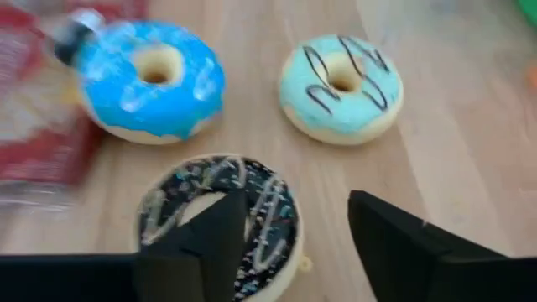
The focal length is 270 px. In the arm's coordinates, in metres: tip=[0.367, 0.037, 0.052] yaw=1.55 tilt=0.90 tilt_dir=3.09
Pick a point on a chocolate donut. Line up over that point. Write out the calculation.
Chocolate donut: pixel (273, 219)
Where the gripper would land: (290, 215)
Offset right in the image: about -0.008 m
Offset up in the image: about -0.002 m
Image right, in the arm's axes = (cos(yaw), sin(yaw)) = (cos(1.55), sin(1.55)) = (0.021, 1.000)
Image up, in the arm's axes = (-sin(yaw), cos(yaw)) = (-1.000, 0.021)
Move = offset right * image right + offset up * image up = -0.008 * (0.021, 1.000) + (-0.002) * (-1.000, 0.021) = (0.002, -0.008) m
New position = tip + move = (0.367, 0.037) + (0.002, -0.008) = (0.369, 0.029) m
Distance to move = sqrt(0.002^2 + (-0.008)^2) = 0.008 m
Lined up to begin with (within 0.02 m)? 0.008 < 0.02, so yes
